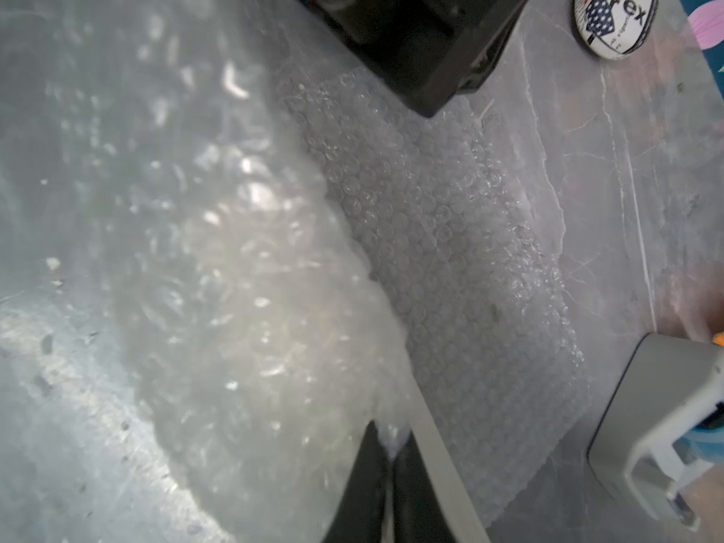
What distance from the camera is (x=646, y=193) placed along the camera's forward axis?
0.817 feet

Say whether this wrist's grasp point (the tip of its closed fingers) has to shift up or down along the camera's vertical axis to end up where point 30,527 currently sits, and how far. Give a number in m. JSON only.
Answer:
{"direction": "down", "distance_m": 0.039}

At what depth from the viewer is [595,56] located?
9.38 inches

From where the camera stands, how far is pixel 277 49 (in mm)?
157

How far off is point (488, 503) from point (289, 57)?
262 mm

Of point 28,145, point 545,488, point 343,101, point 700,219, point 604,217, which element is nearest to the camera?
point 28,145

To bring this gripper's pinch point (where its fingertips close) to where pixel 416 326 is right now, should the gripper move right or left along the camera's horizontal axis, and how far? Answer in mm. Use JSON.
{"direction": "right", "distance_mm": 26}

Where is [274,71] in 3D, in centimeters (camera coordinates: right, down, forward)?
(-4.4, -9.6, 15.6)

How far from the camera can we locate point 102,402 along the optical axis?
0.421ft

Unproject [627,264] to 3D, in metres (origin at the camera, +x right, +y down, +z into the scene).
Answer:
(0.216, -0.005, 0.235)

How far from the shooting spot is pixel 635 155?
0.812ft

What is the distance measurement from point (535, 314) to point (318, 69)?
195mm

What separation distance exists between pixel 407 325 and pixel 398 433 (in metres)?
0.087

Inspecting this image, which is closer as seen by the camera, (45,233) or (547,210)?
(45,233)

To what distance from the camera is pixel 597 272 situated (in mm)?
223

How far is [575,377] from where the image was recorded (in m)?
0.210

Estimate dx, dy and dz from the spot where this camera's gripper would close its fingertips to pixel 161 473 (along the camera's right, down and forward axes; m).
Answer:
(-0.089, 0.030, 0.037)

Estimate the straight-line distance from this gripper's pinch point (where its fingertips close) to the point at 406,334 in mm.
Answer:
78

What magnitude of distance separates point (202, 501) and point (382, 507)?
0.107 meters

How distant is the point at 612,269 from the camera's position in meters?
0.229

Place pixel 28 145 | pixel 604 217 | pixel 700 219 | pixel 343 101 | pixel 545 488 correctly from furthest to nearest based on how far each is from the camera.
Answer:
pixel 700 219 → pixel 604 217 → pixel 545 488 → pixel 343 101 → pixel 28 145

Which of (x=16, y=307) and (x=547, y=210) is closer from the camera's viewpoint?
(x=16, y=307)

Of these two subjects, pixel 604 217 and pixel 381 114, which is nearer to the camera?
pixel 381 114

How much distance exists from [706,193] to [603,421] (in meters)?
0.251

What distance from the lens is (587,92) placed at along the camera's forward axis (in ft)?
0.762

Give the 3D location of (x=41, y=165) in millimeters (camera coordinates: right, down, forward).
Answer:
(-121, -38, 121)

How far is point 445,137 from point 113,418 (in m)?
0.211
